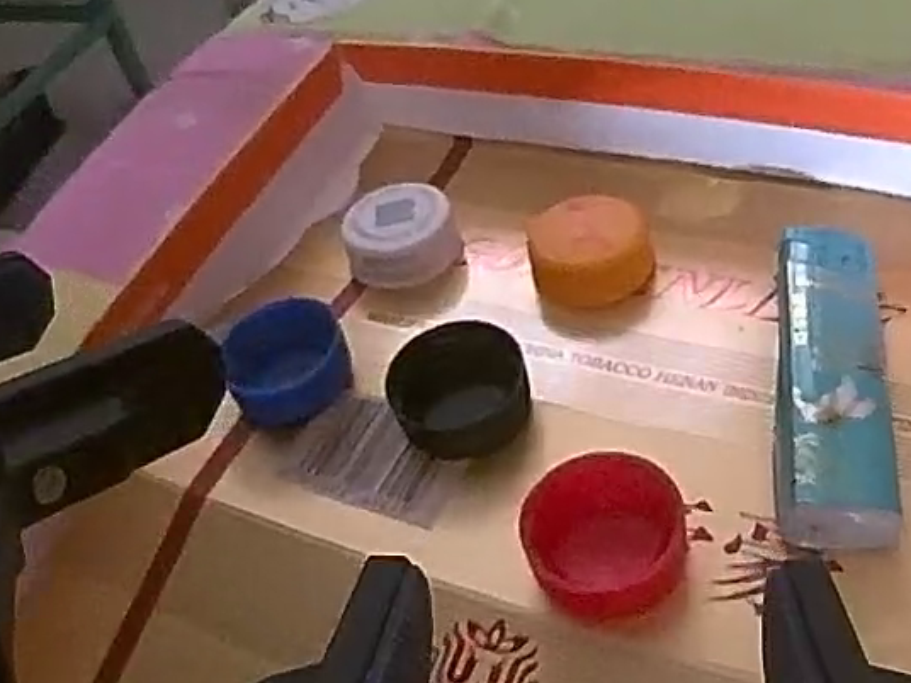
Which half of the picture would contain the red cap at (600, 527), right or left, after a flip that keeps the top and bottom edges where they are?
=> left
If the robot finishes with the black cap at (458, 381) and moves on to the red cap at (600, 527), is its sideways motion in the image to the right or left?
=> right
